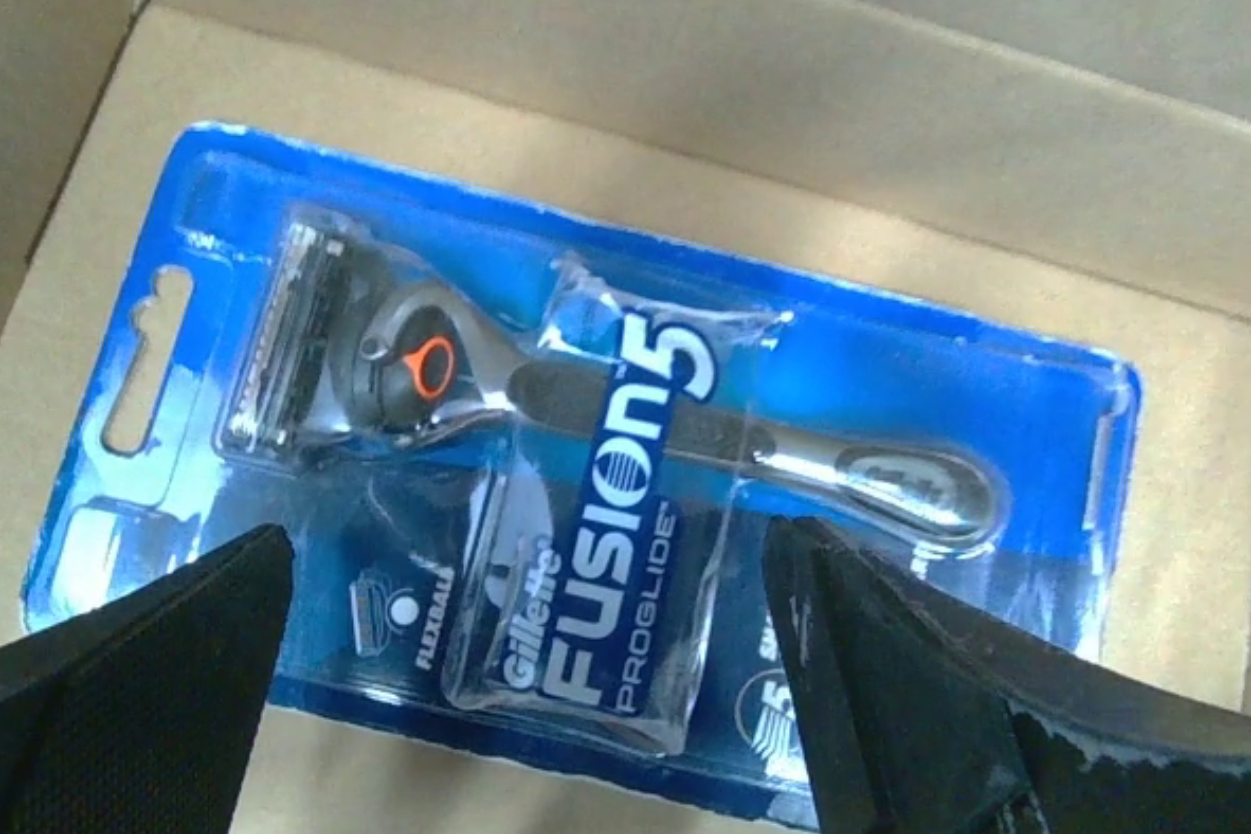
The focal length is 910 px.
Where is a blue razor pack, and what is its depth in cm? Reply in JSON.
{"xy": [523, 399], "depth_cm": 16.0}
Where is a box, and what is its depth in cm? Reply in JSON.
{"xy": [1061, 102], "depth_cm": 13.6}
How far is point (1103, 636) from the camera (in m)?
0.179
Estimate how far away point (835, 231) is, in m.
0.186
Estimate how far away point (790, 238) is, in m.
0.185
